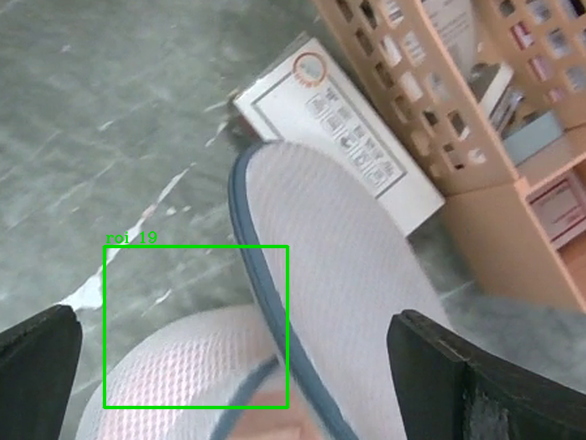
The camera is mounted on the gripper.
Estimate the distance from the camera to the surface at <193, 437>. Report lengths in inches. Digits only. 7.5
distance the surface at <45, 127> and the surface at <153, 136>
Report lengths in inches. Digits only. 2.3
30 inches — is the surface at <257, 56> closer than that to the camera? yes
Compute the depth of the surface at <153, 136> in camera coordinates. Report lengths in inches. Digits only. 12.3
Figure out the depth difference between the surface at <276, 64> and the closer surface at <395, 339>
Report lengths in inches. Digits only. 5.9
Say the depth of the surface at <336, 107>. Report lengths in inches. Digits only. 11.6
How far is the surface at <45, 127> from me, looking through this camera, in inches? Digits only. 11.9
